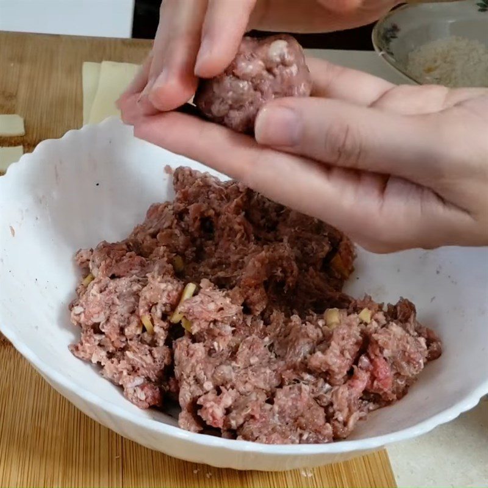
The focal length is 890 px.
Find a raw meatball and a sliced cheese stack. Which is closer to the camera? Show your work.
Raw meatball: at (254, 81), depth: about 29.9 cm
Sliced cheese stack: at (104, 88), depth: about 49.8 cm
Compare the depths: 29.9 < 49.8
Answer: raw meatball
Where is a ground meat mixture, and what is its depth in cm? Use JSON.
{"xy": [244, 320], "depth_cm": 33.2}
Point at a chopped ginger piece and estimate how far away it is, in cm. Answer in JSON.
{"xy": [183, 297], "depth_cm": 33.0}
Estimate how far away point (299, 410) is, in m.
0.30
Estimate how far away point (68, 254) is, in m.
0.36
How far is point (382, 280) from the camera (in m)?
0.38
